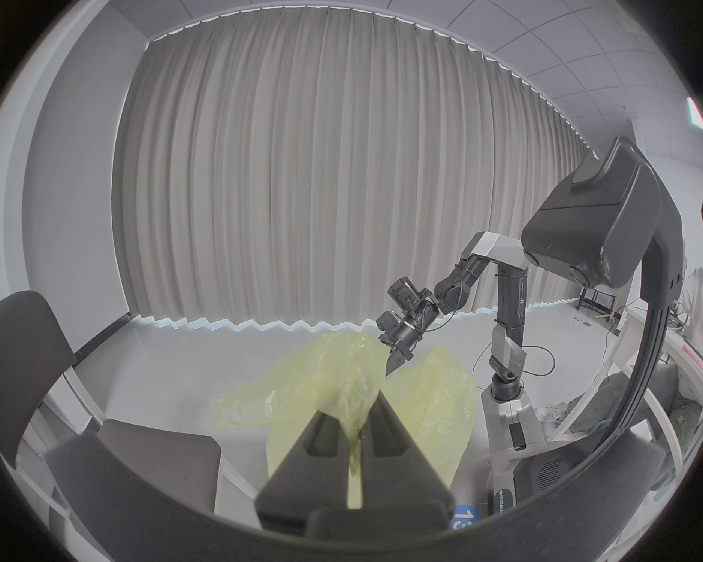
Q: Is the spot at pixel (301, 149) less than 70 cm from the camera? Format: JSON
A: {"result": false}
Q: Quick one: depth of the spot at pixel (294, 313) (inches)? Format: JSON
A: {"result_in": 59.3}
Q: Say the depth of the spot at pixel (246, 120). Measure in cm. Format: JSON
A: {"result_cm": 100.8}
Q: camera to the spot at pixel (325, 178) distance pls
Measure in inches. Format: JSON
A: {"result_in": 48.1}
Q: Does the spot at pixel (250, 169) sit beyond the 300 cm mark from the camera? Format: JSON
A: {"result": false}
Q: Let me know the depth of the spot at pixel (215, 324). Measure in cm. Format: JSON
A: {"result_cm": 140.1}
